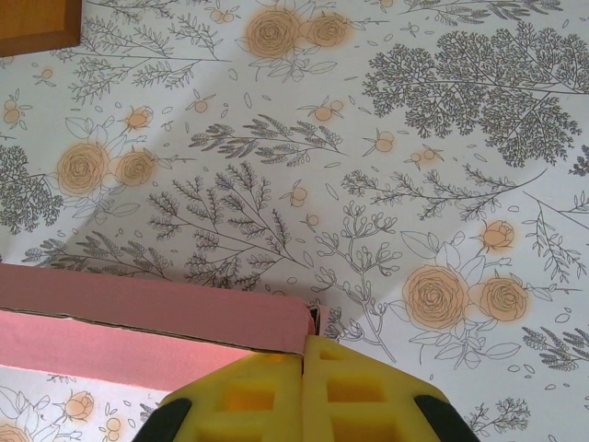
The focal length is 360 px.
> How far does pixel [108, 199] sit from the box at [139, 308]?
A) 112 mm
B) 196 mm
B
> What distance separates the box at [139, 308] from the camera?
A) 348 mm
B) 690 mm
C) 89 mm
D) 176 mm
C
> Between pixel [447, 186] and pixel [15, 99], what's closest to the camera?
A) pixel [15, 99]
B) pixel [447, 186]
B
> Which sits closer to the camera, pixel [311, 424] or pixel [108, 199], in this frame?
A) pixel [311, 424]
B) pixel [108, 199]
A
